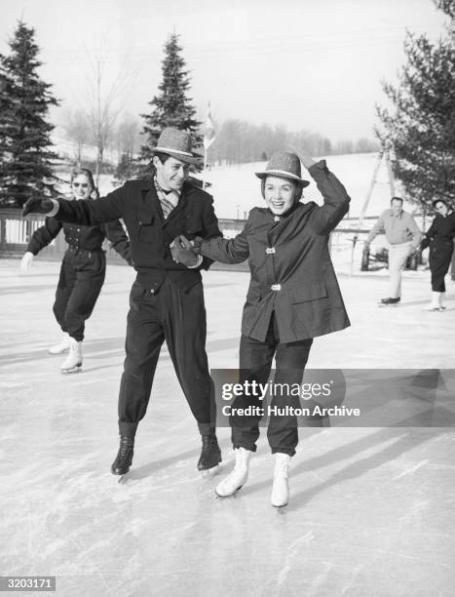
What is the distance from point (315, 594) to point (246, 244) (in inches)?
62.2

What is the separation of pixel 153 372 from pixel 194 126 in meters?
34.5

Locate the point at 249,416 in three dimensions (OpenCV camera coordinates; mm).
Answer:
(99, 519, 3562)

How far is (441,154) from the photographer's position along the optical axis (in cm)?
2372

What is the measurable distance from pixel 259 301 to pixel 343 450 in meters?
1.28

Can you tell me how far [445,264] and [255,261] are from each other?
8791 mm

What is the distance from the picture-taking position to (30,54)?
30.8 meters

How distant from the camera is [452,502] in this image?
3.50 metres

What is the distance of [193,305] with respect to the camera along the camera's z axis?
373 cm

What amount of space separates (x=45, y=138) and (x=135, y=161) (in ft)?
27.1

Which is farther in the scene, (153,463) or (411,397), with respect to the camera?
(411,397)

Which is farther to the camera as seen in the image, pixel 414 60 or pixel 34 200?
pixel 414 60

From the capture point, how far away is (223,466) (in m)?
4.02

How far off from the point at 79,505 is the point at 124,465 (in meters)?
0.45

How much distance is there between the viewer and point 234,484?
3520mm

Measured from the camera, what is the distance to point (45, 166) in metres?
31.0

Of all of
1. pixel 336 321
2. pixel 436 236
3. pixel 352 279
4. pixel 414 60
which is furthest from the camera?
pixel 414 60

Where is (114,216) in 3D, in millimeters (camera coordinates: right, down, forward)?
(-534, -389, 3812)

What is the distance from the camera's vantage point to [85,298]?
6320mm

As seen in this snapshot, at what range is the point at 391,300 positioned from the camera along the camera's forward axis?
1210 centimetres

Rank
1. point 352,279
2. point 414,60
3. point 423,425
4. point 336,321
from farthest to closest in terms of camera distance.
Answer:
1. point 414,60
2. point 352,279
3. point 423,425
4. point 336,321

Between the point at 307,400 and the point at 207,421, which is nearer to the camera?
the point at 207,421

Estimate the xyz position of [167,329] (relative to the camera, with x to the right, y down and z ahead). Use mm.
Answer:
(-279, 141, 3719)
